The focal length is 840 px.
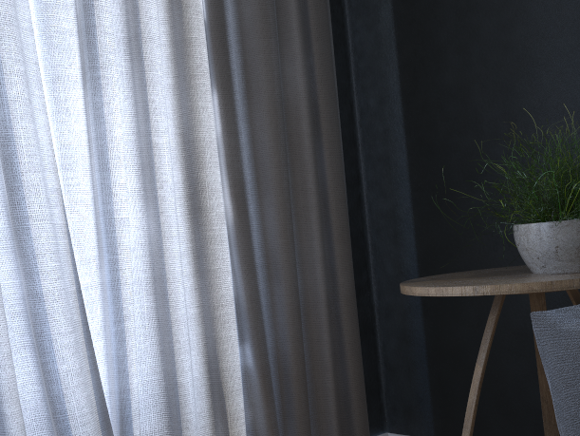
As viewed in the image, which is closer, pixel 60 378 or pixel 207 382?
pixel 60 378

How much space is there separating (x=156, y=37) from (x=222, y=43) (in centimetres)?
19

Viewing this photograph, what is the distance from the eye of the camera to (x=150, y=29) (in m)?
1.97

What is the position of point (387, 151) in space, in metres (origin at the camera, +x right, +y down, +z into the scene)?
(0.31, -0.21, 2.64)

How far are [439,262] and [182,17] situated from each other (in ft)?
3.45

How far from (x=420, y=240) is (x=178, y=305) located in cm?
91

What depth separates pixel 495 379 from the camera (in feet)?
7.86

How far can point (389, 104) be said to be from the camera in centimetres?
263

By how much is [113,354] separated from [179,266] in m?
0.26

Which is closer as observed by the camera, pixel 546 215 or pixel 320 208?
pixel 546 215

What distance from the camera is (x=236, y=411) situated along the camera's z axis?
6.67 feet

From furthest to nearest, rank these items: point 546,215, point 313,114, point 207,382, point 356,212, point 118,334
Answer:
point 356,212
point 313,114
point 207,382
point 118,334
point 546,215

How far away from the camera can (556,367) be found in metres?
1.25

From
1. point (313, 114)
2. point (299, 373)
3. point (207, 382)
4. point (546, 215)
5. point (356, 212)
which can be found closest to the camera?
point (546, 215)

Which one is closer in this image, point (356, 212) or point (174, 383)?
point (174, 383)

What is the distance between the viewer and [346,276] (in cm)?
233

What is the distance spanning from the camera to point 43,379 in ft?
5.57

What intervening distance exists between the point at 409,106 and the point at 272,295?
30.4 inches

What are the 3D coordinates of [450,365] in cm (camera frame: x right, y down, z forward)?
(48, 44, 251)

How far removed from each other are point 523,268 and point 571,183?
369 millimetres

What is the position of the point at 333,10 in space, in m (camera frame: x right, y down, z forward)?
(0.14, -0.66, 2.70)

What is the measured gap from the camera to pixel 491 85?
2354mm

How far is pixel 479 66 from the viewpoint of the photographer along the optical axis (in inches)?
93.7
